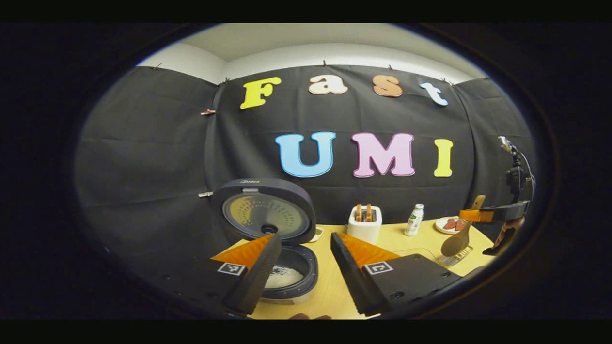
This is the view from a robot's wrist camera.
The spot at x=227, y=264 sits 2.7 inches from the camera.
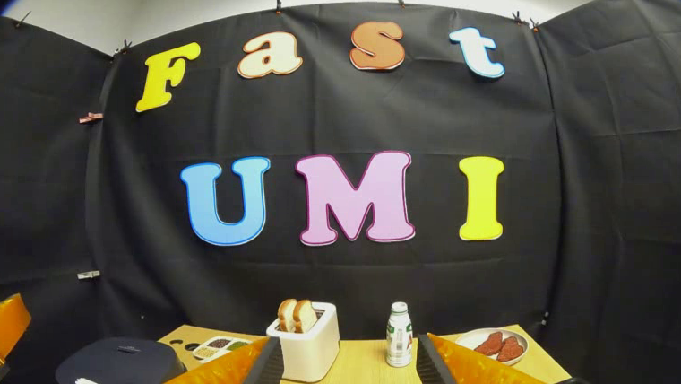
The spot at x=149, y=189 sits 34.7 inches from the camera.
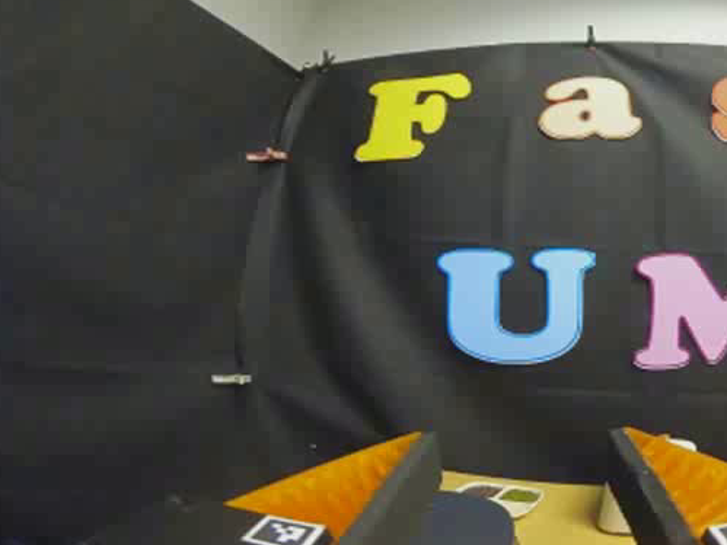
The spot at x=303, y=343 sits 37.0 inches from the camera.
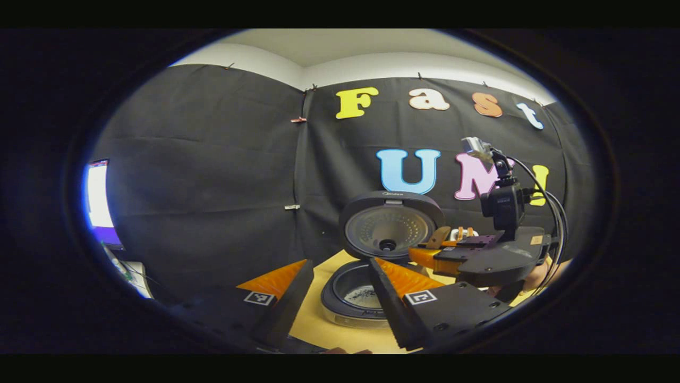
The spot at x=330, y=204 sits 41.9 inches from the camera.
